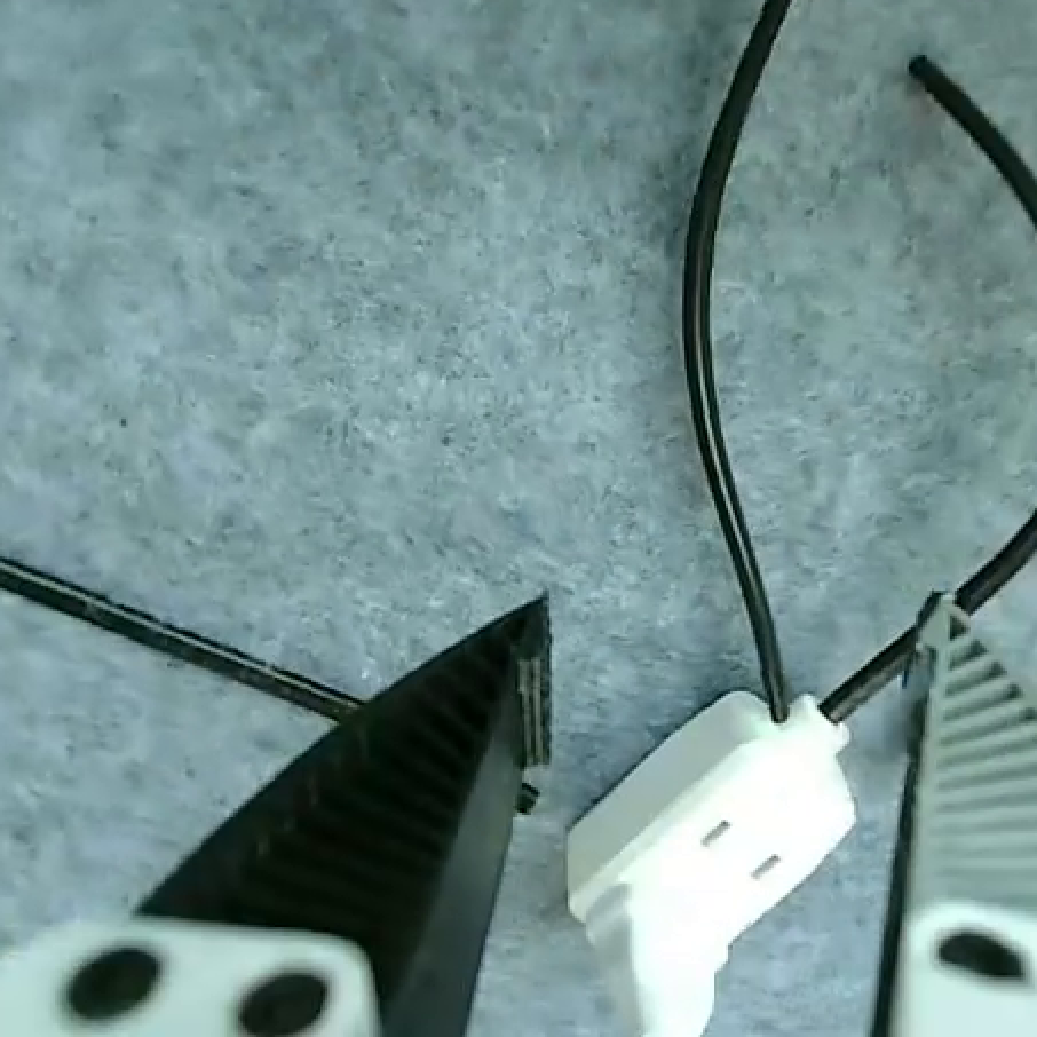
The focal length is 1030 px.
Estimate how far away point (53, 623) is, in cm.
18.3
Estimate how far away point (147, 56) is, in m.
0.158
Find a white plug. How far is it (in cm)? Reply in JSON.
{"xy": [724, 820], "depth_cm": 18.9}
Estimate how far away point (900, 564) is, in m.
0.190
